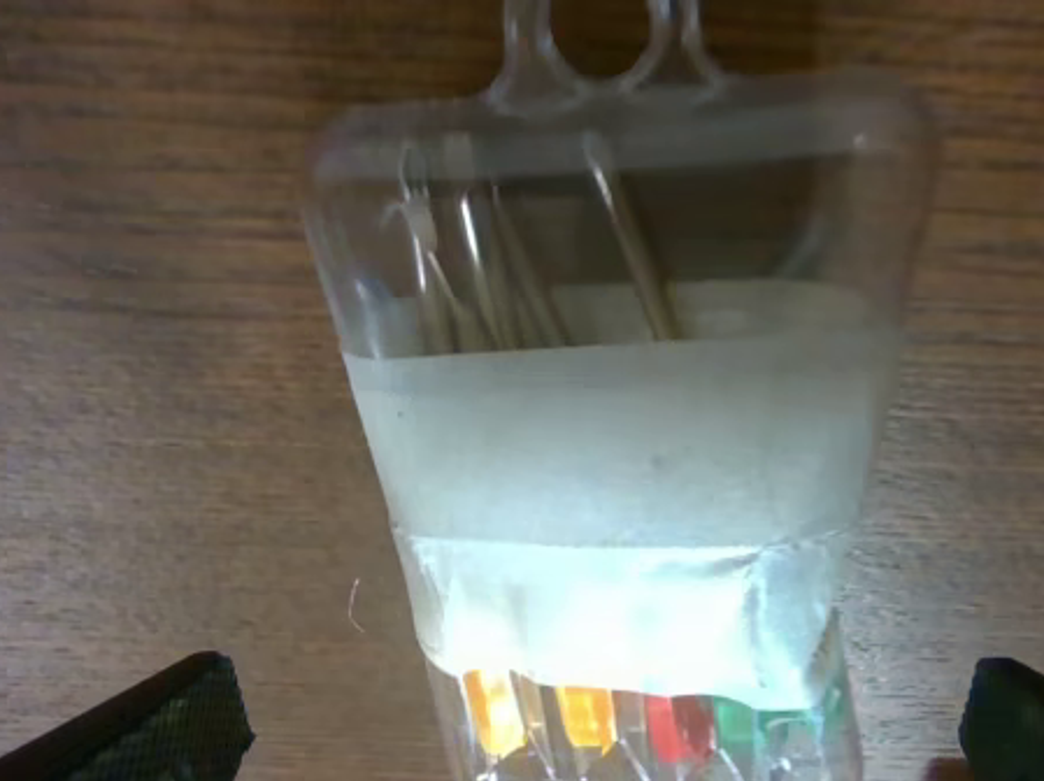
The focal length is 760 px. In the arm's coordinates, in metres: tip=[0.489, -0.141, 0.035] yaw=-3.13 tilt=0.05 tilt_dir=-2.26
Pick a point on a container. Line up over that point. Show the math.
Container: at (619, 635)
Spot straight below the gripper: (592, 655)
Error right in the image ≈ 0.004 m
Error up in the image ≈ 0.004 m
Image right, in the arm's axes = (cos(yaw), sin(yaw)) = (cos(-3.13), sin(-3.13)) = (-1.000, -0.012)
Image up, in the arm's axes = (-sin(yaw), cos(yaw)) = (0.012, -1.000)
Move = error right × image right + error up × image up = 0.004 × (-1.000, -0.012) + 0.004 × (0.012, -1.000) = (-0.004, -0.004) m
Target = tip + move = (0.489, -0.141) + (-0.004, -0.004) = (0.485, -0.145) m
Length of the move = √((-0.004)² + (-0.004)²) = 0.006 m
Already lined up (within 0.02 m)? 0.006 < 0.02, so yes
